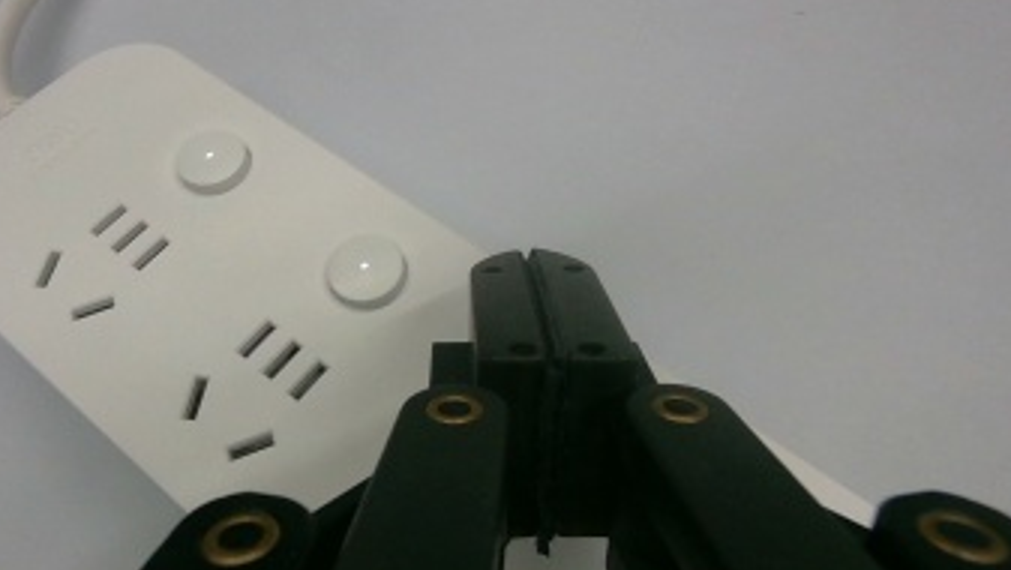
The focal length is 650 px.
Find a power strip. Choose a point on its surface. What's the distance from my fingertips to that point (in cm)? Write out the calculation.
Where the fingertips would meet: at (538, 351), depth ≈ 11.2 cm
Power strip: at (220, 286), depth ≈ 12.2 cm
Forward = object depth − fingertip depth = 12.2 − 11.2 = 1.0 cm
Right of the fingertips ≈ -5.9 cm
Down from the fingertips ≈ -1.2 cm
Straight-line distance = √(forward² + right² + down²) = √(1.0² + (-5.9)² + (-1.2)²) = 6.1 cm
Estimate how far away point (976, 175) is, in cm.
16.6
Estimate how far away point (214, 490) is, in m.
0.106
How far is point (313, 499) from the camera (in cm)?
10.5
